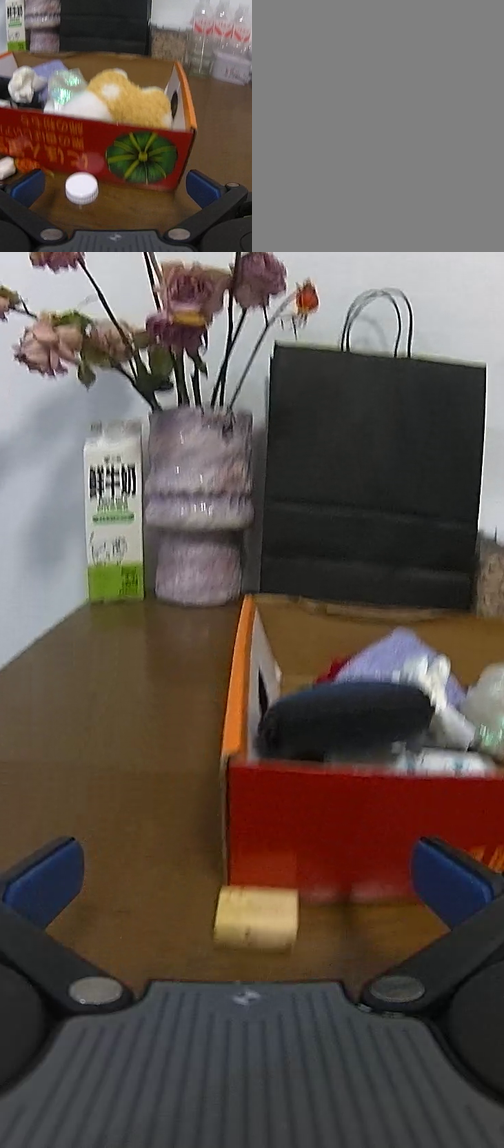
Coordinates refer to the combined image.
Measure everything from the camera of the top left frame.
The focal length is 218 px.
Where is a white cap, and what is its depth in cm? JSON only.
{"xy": [82, 188], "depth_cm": 18.5}
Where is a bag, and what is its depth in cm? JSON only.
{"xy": [106, 2], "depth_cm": 53.4}
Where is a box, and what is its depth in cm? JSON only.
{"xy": [63, 142], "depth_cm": 18.6}
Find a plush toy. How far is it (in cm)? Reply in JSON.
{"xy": [130, 96], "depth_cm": 22.6}
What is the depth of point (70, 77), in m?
0.293
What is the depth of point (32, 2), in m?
0.557
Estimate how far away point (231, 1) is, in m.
0.529
